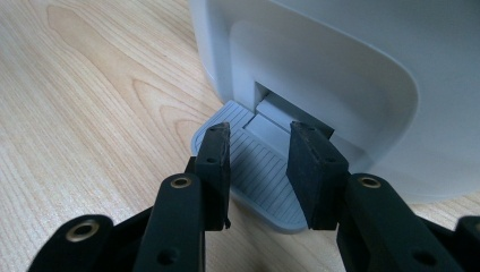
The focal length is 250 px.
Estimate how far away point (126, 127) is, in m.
0.138
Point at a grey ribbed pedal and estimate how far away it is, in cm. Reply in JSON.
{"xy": [260, 187], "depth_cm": 10.0}
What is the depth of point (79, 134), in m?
0.136
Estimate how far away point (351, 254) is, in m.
0.063
